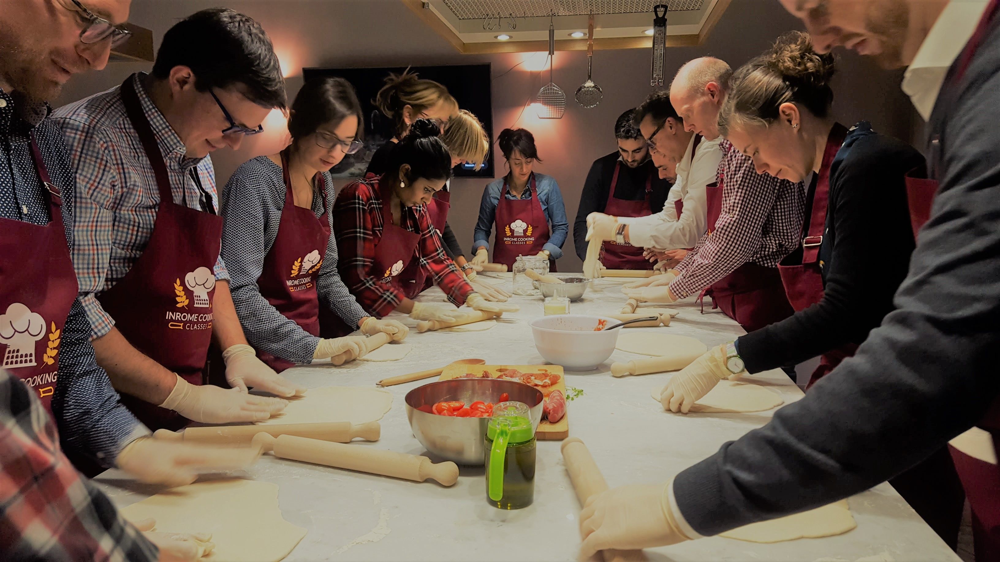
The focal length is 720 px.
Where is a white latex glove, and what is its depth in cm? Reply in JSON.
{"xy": [180, 460], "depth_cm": 115.9}
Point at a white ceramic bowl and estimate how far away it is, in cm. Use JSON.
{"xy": [574, 340], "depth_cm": 175.8}
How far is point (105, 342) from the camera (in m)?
1.414
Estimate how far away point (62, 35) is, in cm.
119.9
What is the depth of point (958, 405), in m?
0.787
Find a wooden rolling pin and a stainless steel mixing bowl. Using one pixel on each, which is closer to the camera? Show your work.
Wooden rolling pin: at (275, 430), depth ≈ 134.3 cm
Stainless steel mixing bowl: at (463, 429), depth ≈ 121.5 cm
Comparison: 121.5 < 134.3
Closer: stainless steel mixing bowl
